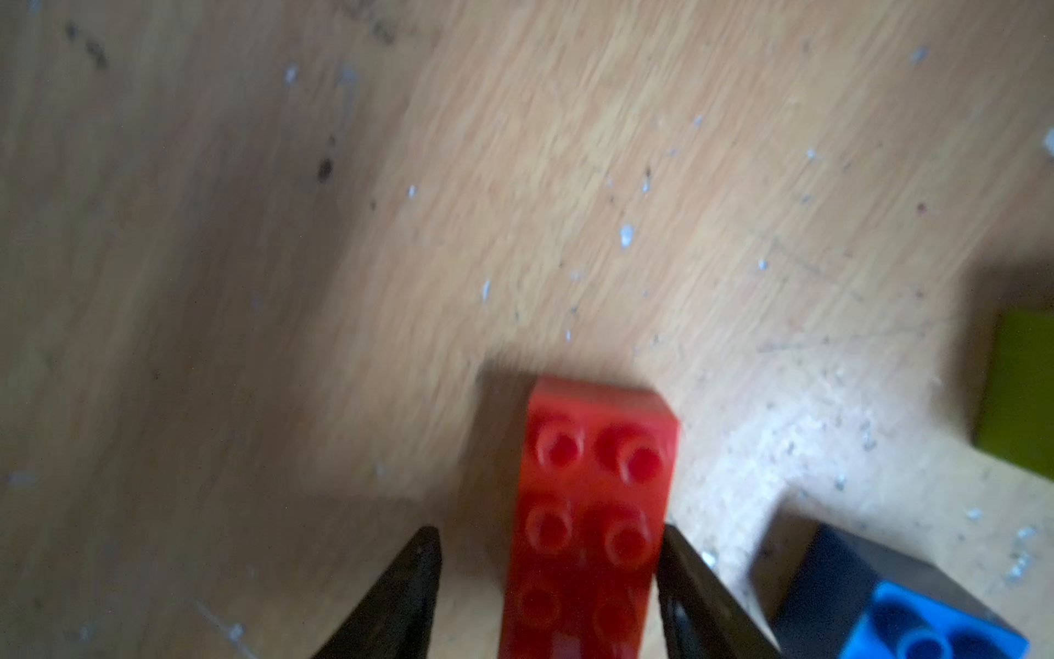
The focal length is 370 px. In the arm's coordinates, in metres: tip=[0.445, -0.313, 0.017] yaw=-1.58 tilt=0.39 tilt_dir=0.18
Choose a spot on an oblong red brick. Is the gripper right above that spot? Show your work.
Oblong red brick: at (588, 513)
Where the gripper would land: (539, 542)
Offset right in the image ≈ 0.012 m
Offset up in the image ≈ 0.016 m
Image right, in the arm's axes = (cos(yaw), sin(yaw)) = (cos(-1.58), sin(-1.58)) = (-0.009, -1.000)
Image up, in the arm's axes = (-sin(yaw), cos(yaw)) = (1.000, -0.009)
Move = offset right × image right + offset up × image up = 0.012 × (-0.009, -1.000) + 0.016 × (1.000, -0.009) = (0.016, -0.012) m
Goal = tip + move = (0.445, -0.313) + (0.016, -0.012) = (0.461, -0.325) m
Length of the move = √(0.016² + (-0.012)²) = 0.02000 m
Lined up (within 0.02 m)? 0.02000 ≥ 0.02, so no
